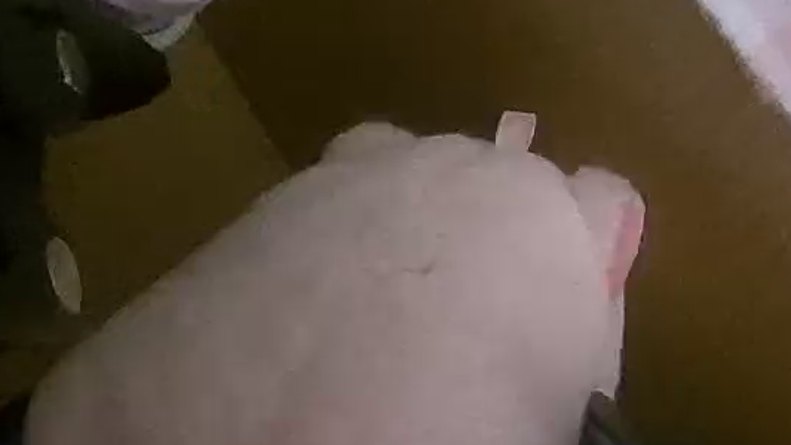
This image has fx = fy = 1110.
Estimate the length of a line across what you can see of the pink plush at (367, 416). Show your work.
True size ≈ 6.0 cm
Edge pixels: (32, 409), (580, 421)
Size in the image = √((580 − 32)² + (421 − 409)²) = 548 px
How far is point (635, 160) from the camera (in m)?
0.16
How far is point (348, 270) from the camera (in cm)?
12.0
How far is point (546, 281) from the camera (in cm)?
12.4
